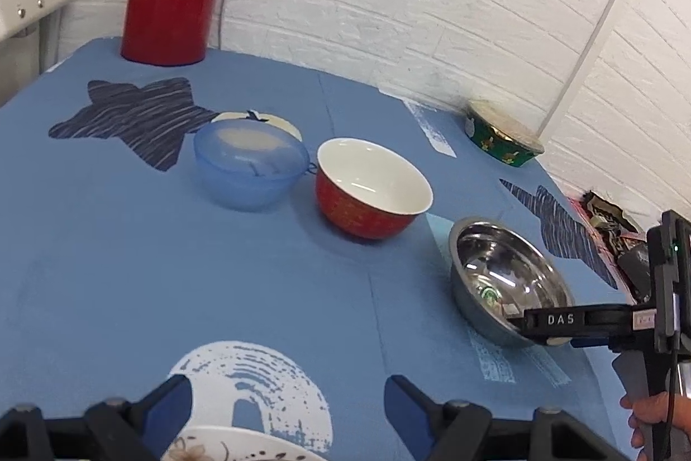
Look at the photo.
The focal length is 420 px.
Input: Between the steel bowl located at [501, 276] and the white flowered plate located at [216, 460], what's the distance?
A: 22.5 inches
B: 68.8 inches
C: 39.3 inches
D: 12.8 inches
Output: D
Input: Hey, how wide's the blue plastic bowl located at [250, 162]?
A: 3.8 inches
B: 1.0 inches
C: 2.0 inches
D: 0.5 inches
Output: A
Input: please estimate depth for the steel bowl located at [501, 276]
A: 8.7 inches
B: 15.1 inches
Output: B
